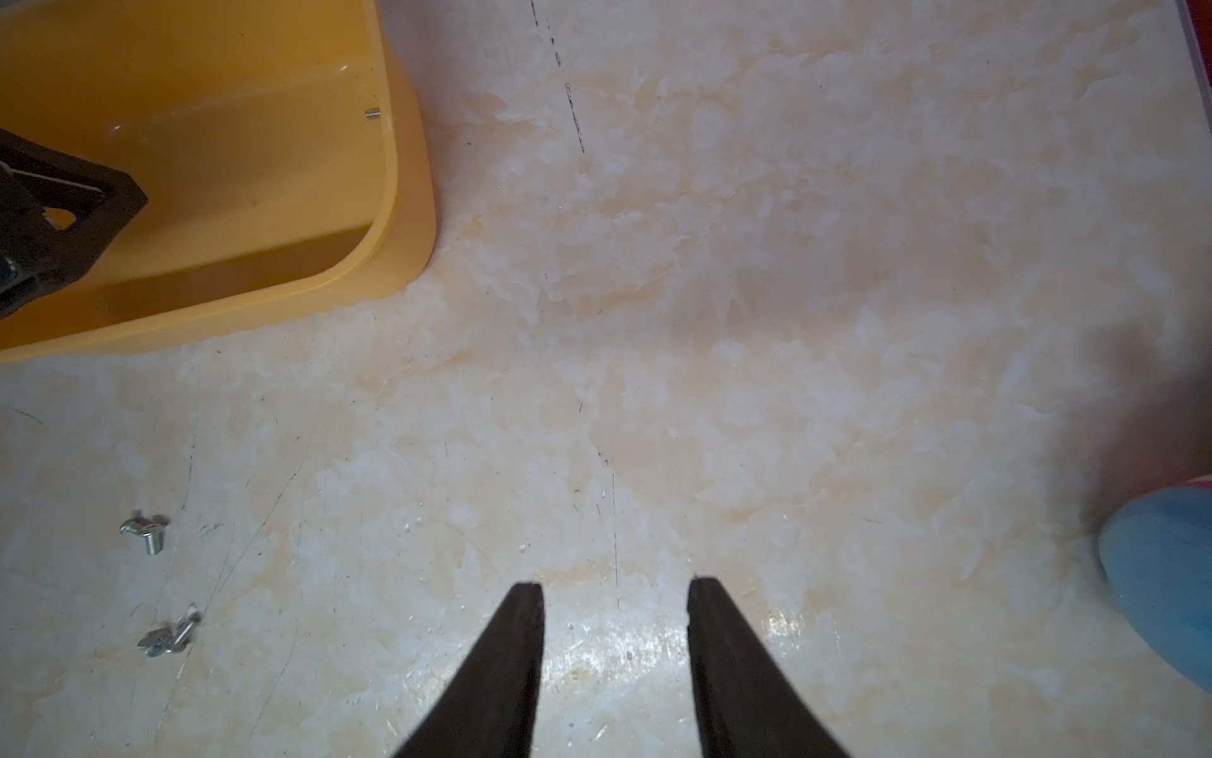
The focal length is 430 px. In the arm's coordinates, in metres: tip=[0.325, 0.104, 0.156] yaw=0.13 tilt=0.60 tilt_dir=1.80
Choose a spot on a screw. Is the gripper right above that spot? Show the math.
Screw: at (136, 525)
Where the gripper would land: (628, 506)
Gap right in the picture ~ -0.291 m
Gap up in the picture ~ -0.012 m
Picture right, in the arm's axes = (cos(yaw), sin(yaw)) = (cos(0.13), sin(0.13)) = (0.992, 0.130)
Picture up, in the arm's axes = (-sin(yaw), cos(yaw)) = (-0.130, 0.992)
Move = gap right * picture right + gap up * picture up = -0.291 * (0.992, 0.130) + (-0.012) * (-0.130, 0.992) = (-0.287, -0.050) m
Target = tip + move = (0.325, 0.104) + (-0.287, -0.050) = (0.038, 0.054) m
Distance to move = sqrt((-0.287)**2 + (-0.050)**2) = 0.291 m
Lined up (within 0.02 m)? 0.291 >= 0.02, so no
